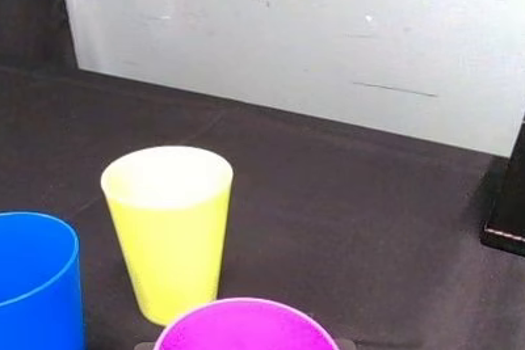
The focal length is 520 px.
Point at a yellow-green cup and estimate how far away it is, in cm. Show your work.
Location: (172, 269)
Edges: (121, 246), (227, 214)
Size in pixels = sqrt((227 - 121)**2 + (246 - 214)**2) = 111 px
Actual size ~ 5.6 cm
Distance = focal length * actual size / size in pixels = 520 * 5.6 / 111 = 26.2 cm
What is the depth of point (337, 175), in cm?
41.8
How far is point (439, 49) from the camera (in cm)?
66.3
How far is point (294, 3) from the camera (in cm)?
74.2
